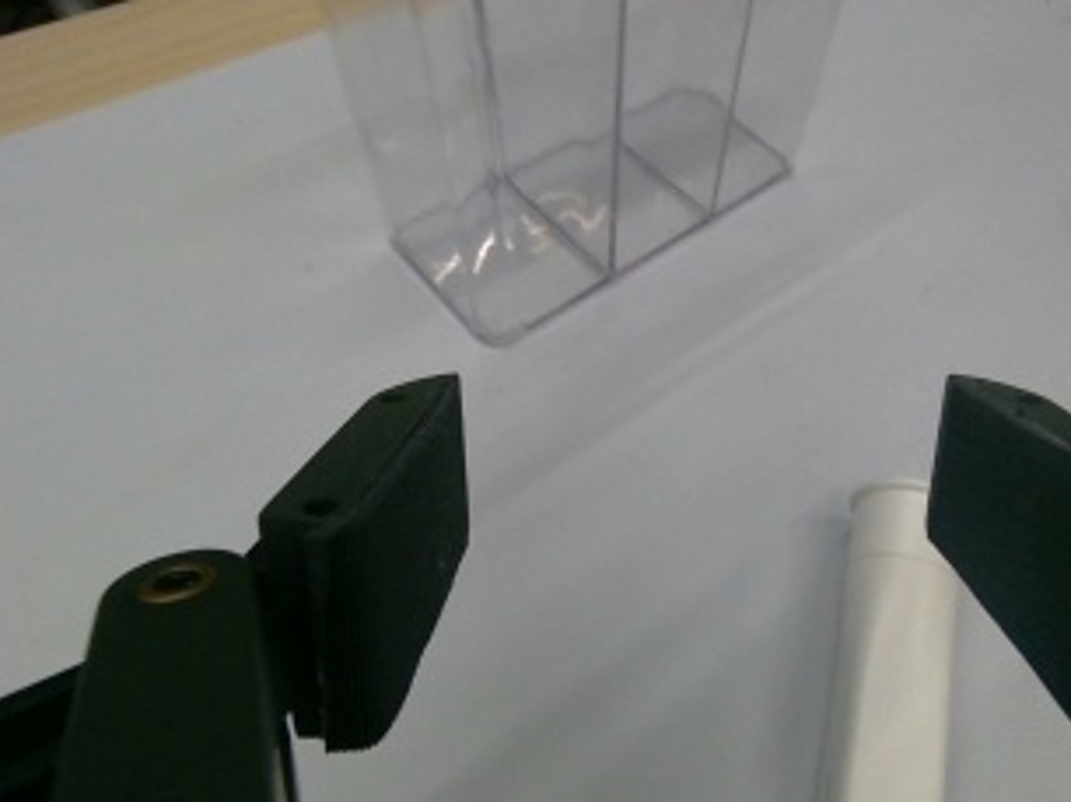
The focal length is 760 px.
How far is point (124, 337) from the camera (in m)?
0.21
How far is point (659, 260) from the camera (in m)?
0.23
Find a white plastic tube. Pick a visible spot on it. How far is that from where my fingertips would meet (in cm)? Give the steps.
Where the fingertips would meet: pixel (716, 471), depth ≈ 11.4 cm
White plastic tube: pixel (890, 695), depth ≈ 16.1 cm
Forward = object depth - fingertip depth = 16.1 - 11.4 = 4.7 cm
Right of the fingertips ≈ 4.1 cm
Down from the fingertips ≈ 5.1 cm
Distance = √(forward² + right² + down²) = √(4.7² + 4.1² + 5.1²) = 8.1 cm
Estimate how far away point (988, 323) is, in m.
0.23
